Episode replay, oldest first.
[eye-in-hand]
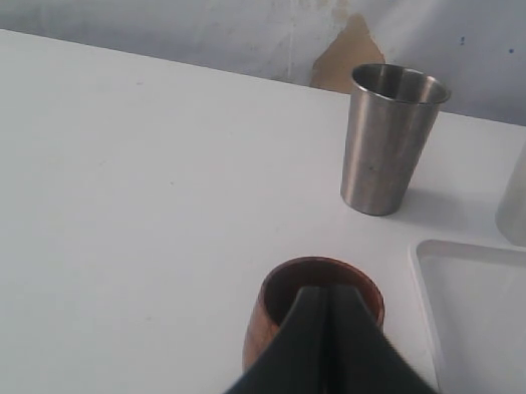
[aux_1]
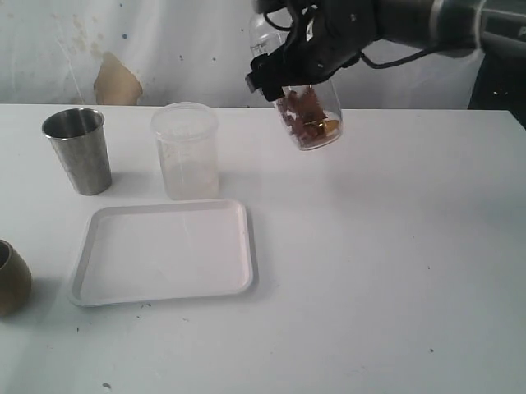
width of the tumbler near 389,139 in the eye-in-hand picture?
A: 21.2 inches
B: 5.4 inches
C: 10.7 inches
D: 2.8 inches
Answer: D
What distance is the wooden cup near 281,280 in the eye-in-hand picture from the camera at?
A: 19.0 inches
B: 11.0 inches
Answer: B
